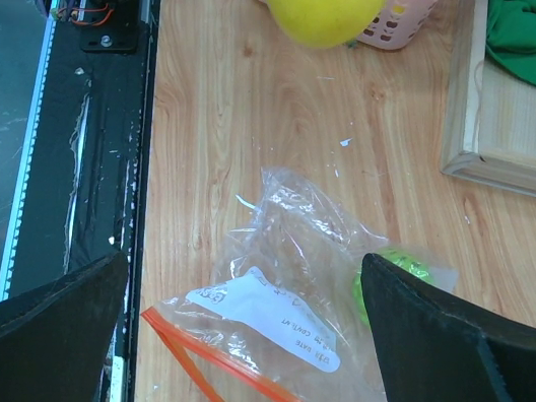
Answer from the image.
Question: A stop to keep the orange zip strip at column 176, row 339 from being shoved away by the gripper should go on which side of the orange zip strip, left or right, in the camera's view? Return JSON.
Answer: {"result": "left"}

Question: Suppose the arm on whichever side of the frame is closer handles the orange zip strip. Is that the left-side arm? Return JSON.
Answer: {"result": "yes"}

